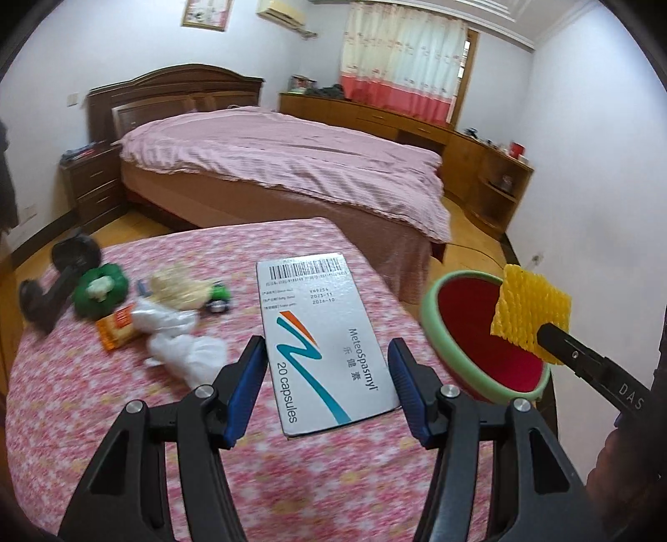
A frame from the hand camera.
nearest to cam (the point at (136,187)|the point at (320,428)) = point at (320,428)
further back: the point at (111,318) or the point at (431,126) = point at (431,126)
range offset the point at (197,354) behind the point at (284,265) (centimetres) = 6.4
